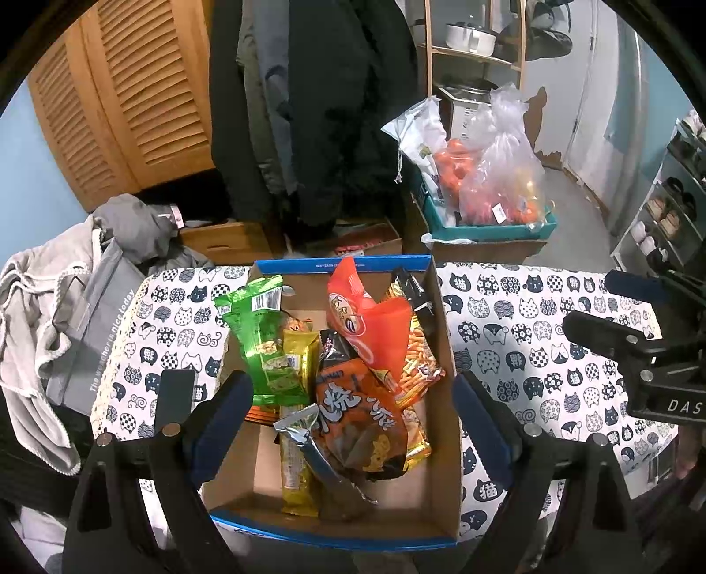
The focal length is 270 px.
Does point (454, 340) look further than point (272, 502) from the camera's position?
Yes

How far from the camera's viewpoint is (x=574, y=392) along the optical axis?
1.002ft

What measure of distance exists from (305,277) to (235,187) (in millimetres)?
383

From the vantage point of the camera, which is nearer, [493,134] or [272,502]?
[272,502]

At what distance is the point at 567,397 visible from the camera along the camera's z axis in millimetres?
303

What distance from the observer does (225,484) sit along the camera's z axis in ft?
0.69

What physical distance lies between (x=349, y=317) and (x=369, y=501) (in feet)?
0.69

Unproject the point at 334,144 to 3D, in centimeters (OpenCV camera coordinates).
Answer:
(-3.4, -30.5, 47.5)

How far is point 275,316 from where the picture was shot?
27.0cm

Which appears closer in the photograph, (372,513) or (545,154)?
(372,513)

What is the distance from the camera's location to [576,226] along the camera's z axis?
1.04m

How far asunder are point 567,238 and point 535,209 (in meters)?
0.80

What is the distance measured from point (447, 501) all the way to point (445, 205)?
571 mm

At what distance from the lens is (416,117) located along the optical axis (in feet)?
1.63

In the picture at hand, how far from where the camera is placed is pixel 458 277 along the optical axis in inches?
16.22

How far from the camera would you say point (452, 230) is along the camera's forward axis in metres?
0.53

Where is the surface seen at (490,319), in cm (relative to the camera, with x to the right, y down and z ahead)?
(21.7, 3.3, 38.1)

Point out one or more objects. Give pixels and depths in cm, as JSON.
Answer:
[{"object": "orange stick-snack packet", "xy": [415, 353], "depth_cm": 27.2}, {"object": "dark orange pouch", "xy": [362, 420], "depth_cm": 23.6}, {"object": "long yellow packet", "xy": [300, 468], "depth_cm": 24.4}, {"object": "green packet", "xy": [265, 345], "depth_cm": 24.1}, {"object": "red bag", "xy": [375, 327], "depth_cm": 24.0}, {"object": "cardboard box", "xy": [446, 353], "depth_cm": 25.3}]
